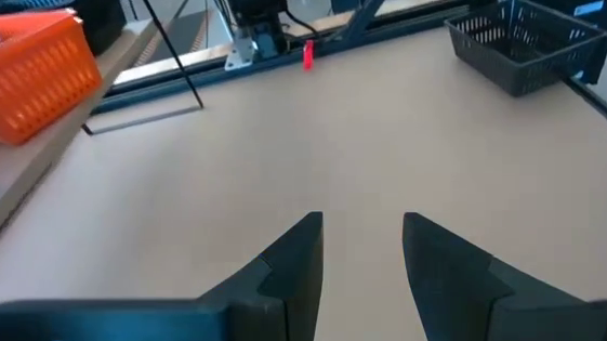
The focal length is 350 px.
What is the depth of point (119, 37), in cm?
43.1
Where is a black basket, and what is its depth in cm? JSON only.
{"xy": [525, 43], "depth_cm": 48.7}
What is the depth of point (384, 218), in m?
0.332
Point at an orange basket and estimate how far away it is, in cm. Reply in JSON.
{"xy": [41, 75], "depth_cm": 28.0}
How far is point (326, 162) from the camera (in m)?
0.404
